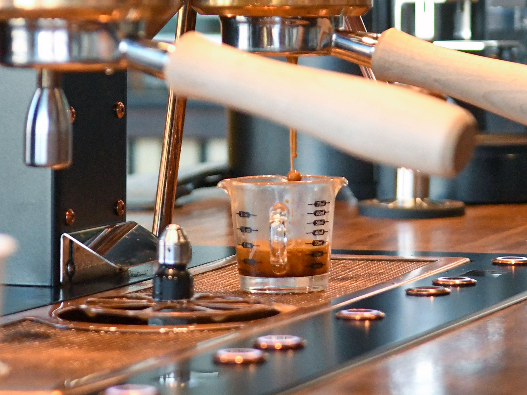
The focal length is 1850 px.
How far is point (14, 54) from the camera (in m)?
0.78
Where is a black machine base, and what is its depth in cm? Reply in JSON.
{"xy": [515, 170], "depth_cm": 154.1}
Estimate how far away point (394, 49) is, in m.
0.85
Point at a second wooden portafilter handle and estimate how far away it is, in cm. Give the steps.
Position in the image: (326, 106)
Edges: (170, 60), (472, 148)
Size in pixels = √((472 - 170)² + (148 - 60)²) = 315 px
Physical size ≈ 12.3 cm
Depth = focal length · physical size / size in pixels = 1850 · 12.3 / 315 = 72.2 cm
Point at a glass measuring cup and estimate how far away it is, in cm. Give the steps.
Position in the image: (283, 231)
Edges: (280, 175), (284, 292)
Size in pixels = √((284 - 280)² + (292 - 175)²) = 117 px
Physical size ≈ 6.3 cm
Depth = focal length · physical size / size in pixels = 1850 · 6.3 / 117 = 99.6 cm
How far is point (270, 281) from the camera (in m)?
1.00
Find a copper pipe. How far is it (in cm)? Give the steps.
Position in the image: (171, 139)
Edges: (159, 236), (188, 3)
Size in pixels = √((188 - 159)² + (236 - 3)²) = 235 px
Physical size ≈ 13.5 cm
Depth = focal length · physical size / size in pixels = 1850 · 13.5 / 235 = 106.3 cm
